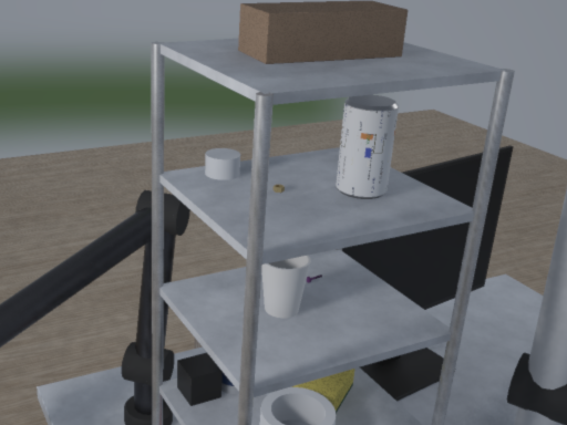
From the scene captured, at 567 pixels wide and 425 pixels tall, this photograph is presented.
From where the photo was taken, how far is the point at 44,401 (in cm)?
134.3

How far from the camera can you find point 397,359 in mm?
1558

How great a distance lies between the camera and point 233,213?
0.876 metres

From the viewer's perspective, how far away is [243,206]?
35.33 inches

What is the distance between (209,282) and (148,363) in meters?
0.259

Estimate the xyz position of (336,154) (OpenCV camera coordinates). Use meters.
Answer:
(0.078, -0.087, 1.105)

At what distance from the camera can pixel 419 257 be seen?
4.784 ft

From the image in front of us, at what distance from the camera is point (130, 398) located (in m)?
1.320

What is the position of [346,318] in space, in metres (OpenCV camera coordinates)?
(0.085, 0.145, 1.014)

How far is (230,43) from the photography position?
3.065 ft

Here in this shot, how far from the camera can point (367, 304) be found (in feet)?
3.450

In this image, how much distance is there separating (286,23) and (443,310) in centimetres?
112.6

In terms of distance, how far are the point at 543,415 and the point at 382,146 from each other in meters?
0.576

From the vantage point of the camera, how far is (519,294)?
1.885 meters

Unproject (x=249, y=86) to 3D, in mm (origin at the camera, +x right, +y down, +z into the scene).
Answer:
(-34, -126, 728)
